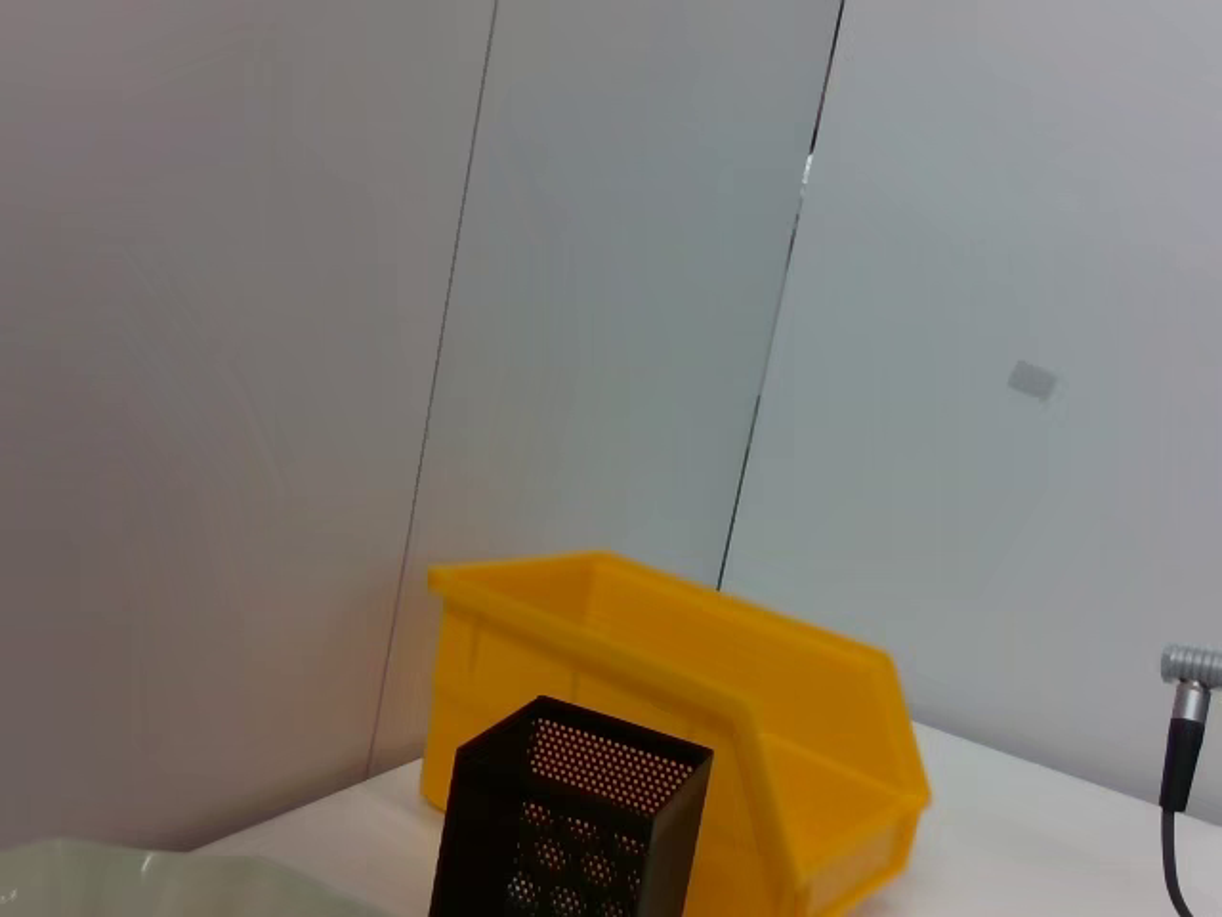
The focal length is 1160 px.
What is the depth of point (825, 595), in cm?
92.6
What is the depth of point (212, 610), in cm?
49.4
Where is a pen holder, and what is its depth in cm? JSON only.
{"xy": [564, 822], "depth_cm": 36.8}
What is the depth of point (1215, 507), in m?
0.80
